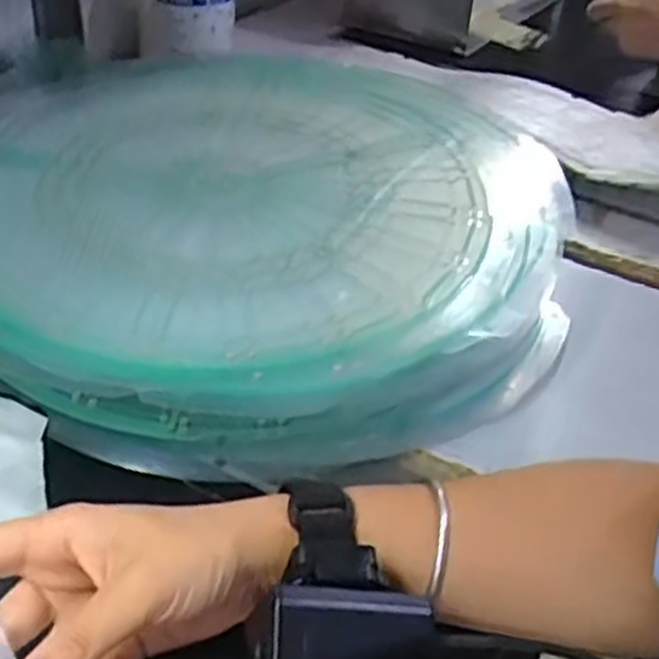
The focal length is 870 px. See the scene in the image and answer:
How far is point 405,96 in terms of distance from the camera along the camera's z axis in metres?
0.659

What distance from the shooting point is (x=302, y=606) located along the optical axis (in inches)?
12.98

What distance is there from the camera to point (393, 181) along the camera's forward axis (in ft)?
1.824

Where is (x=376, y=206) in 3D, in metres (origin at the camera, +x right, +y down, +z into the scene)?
(0.029, -0.076, 0.541)

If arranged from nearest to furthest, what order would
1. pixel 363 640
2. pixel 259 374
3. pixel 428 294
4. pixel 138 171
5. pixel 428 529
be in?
1. pixel 363 640
2. pixel 428 529
3. pixel 259 374
4. pixel 428 294
5. pixel 138 171

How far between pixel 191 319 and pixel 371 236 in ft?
0.413

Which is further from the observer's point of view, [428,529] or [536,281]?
[536,281]

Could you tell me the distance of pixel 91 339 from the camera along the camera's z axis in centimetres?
44.4

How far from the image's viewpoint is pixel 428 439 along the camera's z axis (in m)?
0.497

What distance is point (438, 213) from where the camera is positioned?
1.804 feet

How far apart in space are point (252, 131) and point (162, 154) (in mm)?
72

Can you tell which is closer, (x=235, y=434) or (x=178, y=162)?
(x=235, y=434)

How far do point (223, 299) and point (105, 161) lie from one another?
15.3cm

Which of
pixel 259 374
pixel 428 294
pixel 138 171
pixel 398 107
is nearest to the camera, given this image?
pixel 259 374

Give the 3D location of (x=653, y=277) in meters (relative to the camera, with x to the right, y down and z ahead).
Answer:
(0.239, -0.038, 0.647)

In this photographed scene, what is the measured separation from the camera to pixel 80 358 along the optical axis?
0.436 m

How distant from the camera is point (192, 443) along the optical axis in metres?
0.453

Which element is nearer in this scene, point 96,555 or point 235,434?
point 96,555

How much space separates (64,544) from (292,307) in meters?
0.180

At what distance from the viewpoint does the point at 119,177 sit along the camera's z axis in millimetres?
548

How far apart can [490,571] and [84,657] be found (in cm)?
16.4

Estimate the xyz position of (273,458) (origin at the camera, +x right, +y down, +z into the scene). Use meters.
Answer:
(-0.030, 0.069, 0.463)

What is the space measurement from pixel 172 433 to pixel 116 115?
26.8 cm
